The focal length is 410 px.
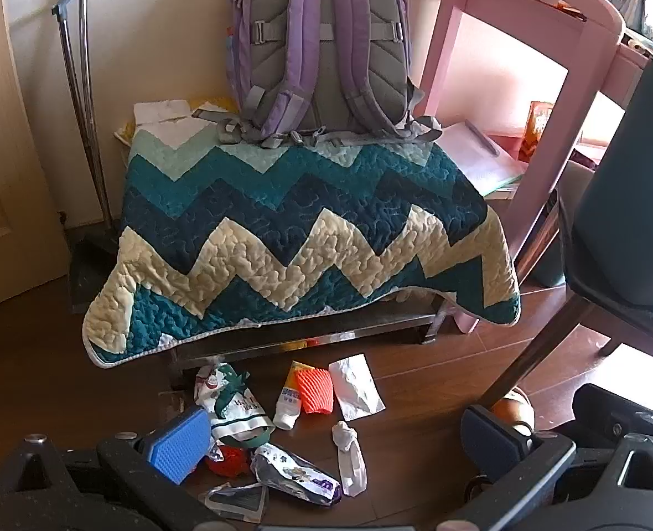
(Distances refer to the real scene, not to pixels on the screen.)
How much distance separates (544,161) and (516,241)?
178 mm

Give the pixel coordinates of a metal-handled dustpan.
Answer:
(90, 272)

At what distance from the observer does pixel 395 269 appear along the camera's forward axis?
2.217ft

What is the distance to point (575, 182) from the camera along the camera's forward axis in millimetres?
667

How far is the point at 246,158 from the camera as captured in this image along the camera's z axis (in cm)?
69.7

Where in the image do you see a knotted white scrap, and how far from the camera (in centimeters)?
[350,457], 71.5 centimeters

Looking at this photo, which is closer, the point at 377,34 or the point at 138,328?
the point at 138,328

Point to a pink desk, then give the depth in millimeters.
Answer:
(579, 80), 520 millimeters

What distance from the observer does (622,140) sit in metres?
0.439

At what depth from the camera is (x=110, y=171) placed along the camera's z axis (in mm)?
906

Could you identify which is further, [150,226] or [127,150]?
[127,150]

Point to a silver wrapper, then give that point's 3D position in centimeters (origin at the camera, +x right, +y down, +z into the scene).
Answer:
[355,388], at (5.8, 24.7, 81.2)

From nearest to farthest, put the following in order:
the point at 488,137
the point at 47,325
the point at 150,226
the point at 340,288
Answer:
the point at 150,226
the point at 340,288
the point at 47,325
the point at 488,137

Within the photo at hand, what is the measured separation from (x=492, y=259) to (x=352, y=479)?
1.565ft

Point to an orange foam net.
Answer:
(315, 389)

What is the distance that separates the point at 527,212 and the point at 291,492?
658 millimetres

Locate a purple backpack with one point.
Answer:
[322,42]

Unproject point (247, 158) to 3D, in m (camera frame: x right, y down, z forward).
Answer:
(-0.136, -0.187, 0.697)

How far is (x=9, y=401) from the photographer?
69.8cm

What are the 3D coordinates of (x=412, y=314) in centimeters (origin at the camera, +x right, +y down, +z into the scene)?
(17.9, 10.1, 84.8)

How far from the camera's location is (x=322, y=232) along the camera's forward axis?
583 mm

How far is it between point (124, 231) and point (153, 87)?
450 mm

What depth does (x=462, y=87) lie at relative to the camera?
1010 millimetres
